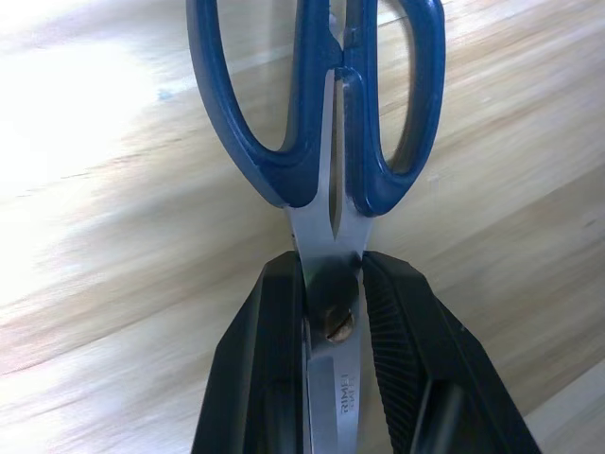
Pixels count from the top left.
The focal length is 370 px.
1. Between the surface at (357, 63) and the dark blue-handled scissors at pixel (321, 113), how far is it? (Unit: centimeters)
About 1.6 centimeters.
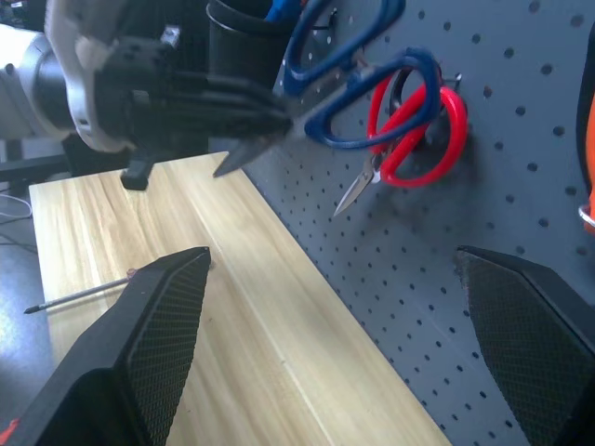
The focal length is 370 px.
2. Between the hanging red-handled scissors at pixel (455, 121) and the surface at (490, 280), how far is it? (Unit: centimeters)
About 17.2 centimeters.
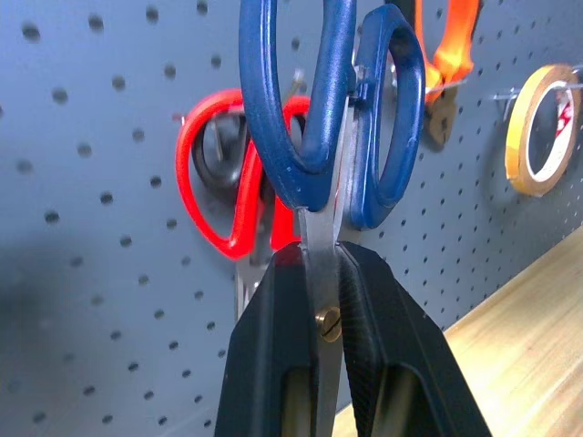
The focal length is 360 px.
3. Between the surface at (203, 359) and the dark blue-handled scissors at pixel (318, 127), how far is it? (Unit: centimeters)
About 21.2 centimeters.
